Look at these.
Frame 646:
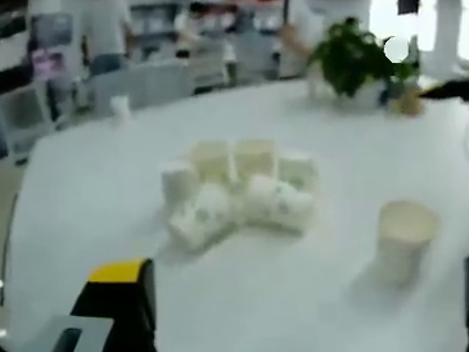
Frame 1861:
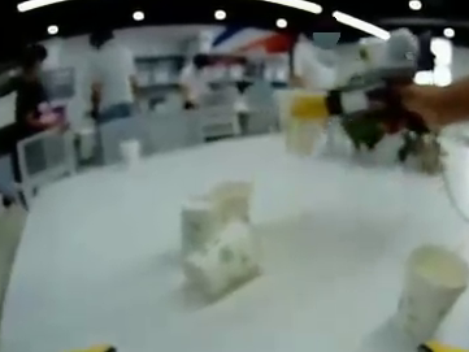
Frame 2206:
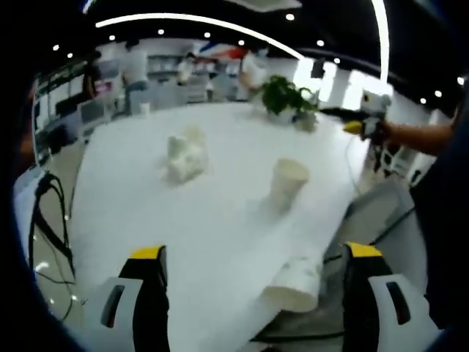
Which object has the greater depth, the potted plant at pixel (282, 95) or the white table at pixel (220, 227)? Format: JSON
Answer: {"value": "potted plant"}
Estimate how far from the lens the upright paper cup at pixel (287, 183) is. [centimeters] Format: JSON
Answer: {"value_cm": 28}
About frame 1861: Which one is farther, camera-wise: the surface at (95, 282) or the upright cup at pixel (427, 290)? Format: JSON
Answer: {"value": "surface at (95, 282)"}
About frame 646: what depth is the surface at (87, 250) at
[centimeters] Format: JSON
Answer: {"value_cm": 36}
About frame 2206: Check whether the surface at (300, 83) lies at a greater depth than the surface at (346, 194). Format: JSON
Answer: {"value": true}
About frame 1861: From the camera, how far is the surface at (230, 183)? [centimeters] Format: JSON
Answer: {"value_cm": 46}
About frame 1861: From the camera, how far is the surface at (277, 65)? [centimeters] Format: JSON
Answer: {"value_cm": 567}
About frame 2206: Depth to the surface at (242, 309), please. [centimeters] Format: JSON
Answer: {"value_cm": 16}
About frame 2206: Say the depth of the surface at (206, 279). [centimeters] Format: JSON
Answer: {"value_cm": 19}
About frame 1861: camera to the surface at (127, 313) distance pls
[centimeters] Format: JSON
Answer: {"value_cm": 29}
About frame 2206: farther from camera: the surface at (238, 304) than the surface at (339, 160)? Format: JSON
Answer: {"value": false}
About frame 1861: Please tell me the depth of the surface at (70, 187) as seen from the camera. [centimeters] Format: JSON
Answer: {"value_cm": 83}
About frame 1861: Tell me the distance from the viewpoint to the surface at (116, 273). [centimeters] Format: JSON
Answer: {"value_cm": 37}
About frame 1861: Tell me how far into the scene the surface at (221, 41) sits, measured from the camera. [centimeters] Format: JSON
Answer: {"value_cm": 515}
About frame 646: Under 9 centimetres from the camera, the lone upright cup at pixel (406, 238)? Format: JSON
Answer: {"value": false}
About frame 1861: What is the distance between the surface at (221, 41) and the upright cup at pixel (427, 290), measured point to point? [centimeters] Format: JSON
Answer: {"value_cm": 575}
